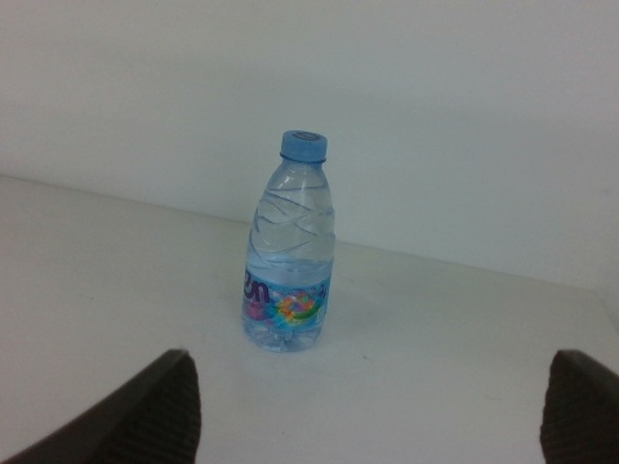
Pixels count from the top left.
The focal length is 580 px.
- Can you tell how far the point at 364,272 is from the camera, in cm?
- 62 centimetres
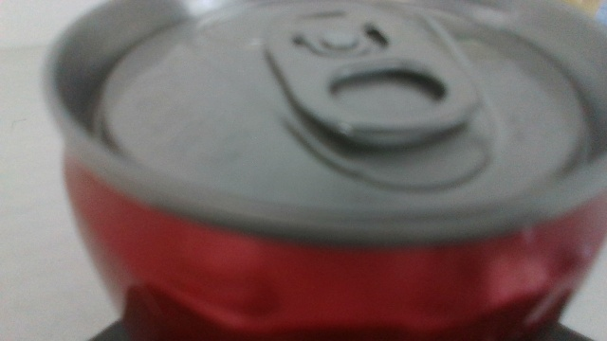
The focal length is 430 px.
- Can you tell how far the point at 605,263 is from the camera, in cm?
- 22 centimetres
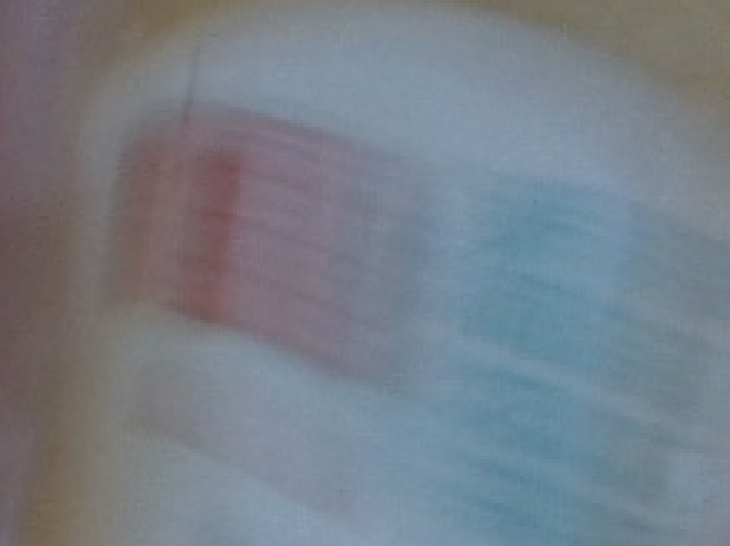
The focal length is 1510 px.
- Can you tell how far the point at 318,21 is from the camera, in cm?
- 18 centimetres
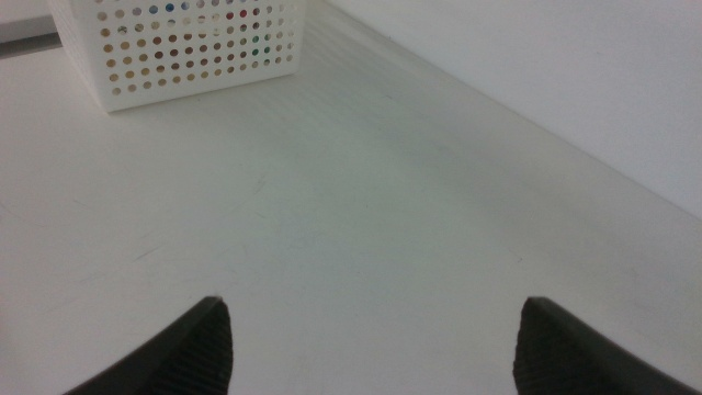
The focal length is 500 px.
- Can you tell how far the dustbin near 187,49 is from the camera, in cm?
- 53 centimetres
